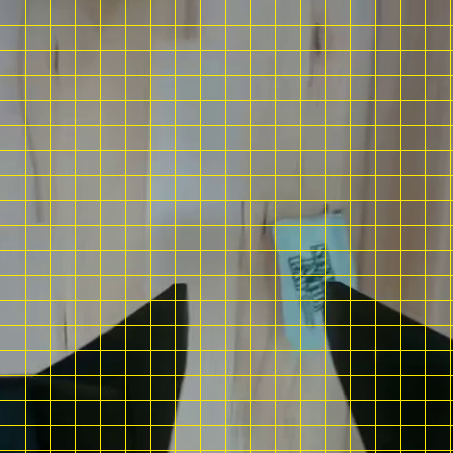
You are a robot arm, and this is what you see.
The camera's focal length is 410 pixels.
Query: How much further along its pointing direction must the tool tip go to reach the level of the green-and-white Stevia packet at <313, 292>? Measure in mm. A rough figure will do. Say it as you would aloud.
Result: Sixty-four millimetres.
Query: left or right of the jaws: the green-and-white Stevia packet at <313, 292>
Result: Right.
